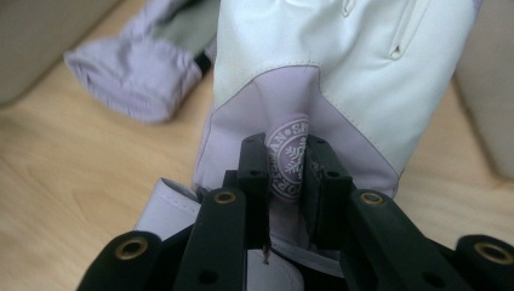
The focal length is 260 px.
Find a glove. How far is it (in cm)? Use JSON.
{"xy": [335, 68], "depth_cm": 9.5}
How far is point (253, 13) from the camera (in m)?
0.094
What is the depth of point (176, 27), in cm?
24.7
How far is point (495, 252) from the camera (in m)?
0.057
